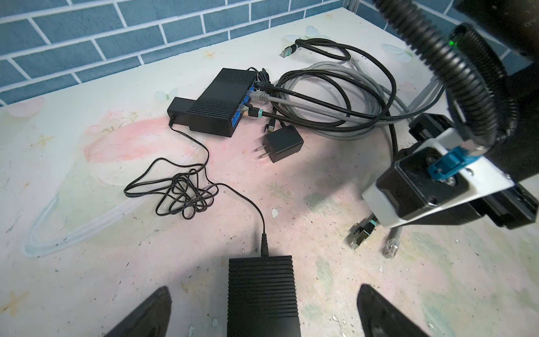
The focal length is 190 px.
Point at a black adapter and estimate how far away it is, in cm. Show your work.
Position in the image: (283, 142)
Edges: (276, 130), (288, 155)
Size in pixels = sqrt((288 - 276)^2 + (155 - 130)^2) = 28 px
Real size ≈ 3.9 cm
Distance from the camera = focal length * real size / size in pixels = 190 * 3.9 / 28 = 26.5 cm
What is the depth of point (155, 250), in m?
0.223
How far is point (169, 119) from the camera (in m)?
0.325
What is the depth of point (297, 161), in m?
0.290
